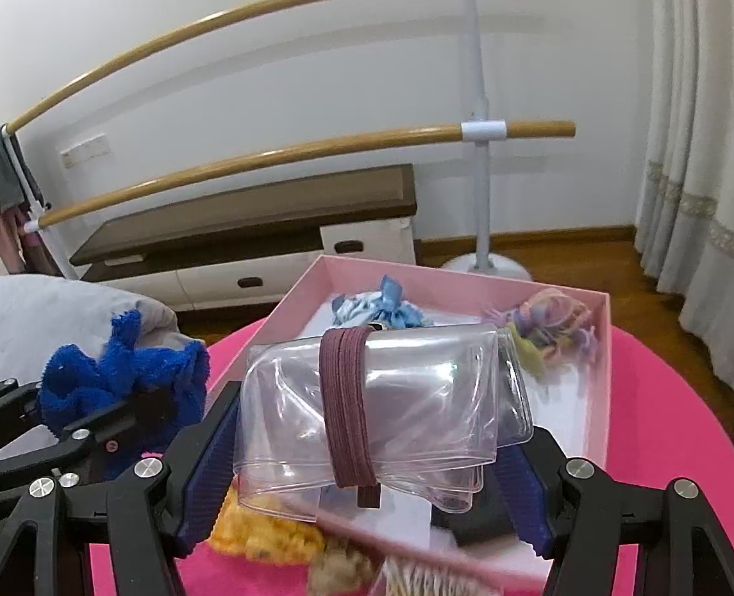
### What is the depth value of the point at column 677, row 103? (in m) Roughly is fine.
0.8 metres

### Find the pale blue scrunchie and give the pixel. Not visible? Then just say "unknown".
column 379, row 308

